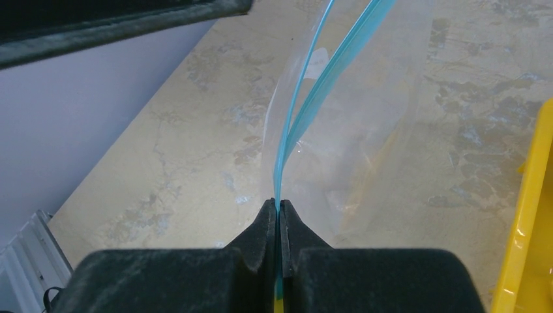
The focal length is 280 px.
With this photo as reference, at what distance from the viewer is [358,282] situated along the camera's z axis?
0.106 feet

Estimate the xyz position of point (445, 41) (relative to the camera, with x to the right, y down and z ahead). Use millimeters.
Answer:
(228, -166, 390)

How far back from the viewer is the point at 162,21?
0.236ft

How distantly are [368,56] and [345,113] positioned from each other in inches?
4.06

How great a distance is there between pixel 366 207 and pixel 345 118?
0.128 m

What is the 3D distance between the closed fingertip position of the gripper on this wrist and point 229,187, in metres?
0.273

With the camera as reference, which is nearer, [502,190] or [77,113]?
[502,190]

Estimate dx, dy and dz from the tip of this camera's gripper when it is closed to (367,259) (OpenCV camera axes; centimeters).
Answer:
(1.2, -1.4, -11.4)

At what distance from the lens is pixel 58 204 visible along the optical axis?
0.549m

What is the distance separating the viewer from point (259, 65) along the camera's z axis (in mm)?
499

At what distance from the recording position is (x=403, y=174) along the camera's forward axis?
0.333 meters

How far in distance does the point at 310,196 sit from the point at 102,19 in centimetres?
31.2

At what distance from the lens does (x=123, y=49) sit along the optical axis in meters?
0.520

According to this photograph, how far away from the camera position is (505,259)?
21.9 cm

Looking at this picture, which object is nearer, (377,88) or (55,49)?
(55,49)

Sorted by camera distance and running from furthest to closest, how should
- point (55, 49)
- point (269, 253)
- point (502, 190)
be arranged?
point (502, 190) → point (269, 253) → point (55, 49)

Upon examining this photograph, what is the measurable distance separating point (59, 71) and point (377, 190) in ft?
1.740

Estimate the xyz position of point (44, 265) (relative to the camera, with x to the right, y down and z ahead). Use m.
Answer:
(-0.398, 0.176, 0.470)

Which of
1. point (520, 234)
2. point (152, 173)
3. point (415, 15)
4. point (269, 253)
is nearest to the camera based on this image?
point (269, 253)

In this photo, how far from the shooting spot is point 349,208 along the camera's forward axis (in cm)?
33.6

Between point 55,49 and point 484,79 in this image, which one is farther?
point 484,79

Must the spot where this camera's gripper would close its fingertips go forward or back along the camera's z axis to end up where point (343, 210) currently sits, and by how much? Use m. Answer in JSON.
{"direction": "forward", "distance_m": 0.189}

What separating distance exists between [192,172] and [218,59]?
237 millimetres

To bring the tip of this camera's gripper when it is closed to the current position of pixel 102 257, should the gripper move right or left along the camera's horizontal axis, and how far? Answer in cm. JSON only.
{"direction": "left", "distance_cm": 2.0}

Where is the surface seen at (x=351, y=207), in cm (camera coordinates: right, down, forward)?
(8.3, 5.6, 33.6)

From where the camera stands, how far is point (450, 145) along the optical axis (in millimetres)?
328

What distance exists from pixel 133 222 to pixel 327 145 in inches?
12.86
